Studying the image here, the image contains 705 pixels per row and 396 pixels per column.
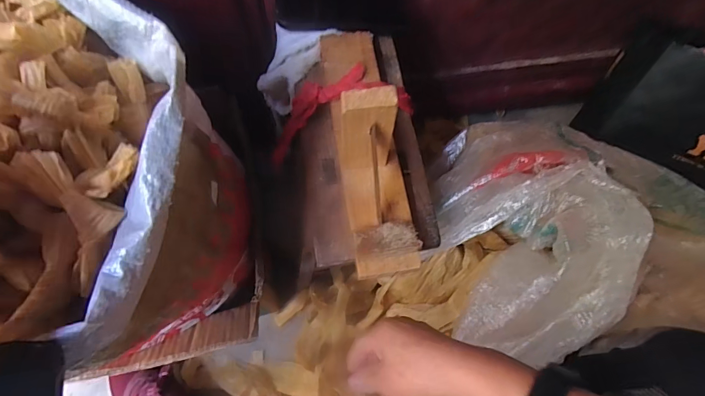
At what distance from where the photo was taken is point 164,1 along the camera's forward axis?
1.514 feet

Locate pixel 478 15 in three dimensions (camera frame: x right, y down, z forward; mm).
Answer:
(203, -293, 613)

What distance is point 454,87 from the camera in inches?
30.39

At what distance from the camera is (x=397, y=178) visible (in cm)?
38.0

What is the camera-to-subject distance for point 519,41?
70.5cm

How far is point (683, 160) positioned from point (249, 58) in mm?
792

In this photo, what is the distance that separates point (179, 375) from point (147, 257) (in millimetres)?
504

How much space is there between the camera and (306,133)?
0.422 m

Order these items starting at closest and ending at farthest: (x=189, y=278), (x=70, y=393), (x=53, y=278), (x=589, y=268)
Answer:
(x=53, y=278), (x=189, y=278), (x=589, y=268), (x=70, y=393)

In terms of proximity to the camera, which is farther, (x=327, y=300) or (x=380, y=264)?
(x=327, y=300)

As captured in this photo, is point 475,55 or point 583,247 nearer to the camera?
point 583,247

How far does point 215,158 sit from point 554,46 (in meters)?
0.675

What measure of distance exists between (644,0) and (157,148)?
0.787m

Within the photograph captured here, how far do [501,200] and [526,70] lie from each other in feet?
1.693

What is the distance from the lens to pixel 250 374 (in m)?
0.618

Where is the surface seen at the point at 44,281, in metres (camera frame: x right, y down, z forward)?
(-0.181, 0.049, 0.225)

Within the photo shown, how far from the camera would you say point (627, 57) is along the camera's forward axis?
0.719 m

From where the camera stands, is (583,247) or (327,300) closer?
(583,247)

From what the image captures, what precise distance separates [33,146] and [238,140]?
0.273 meters

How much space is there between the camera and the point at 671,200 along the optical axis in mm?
423

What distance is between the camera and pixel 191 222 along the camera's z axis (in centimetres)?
29.3

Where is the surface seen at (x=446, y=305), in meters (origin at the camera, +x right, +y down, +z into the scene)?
(0.120, 0.138, 0.488)

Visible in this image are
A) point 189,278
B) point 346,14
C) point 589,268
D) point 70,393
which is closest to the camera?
point 189,278
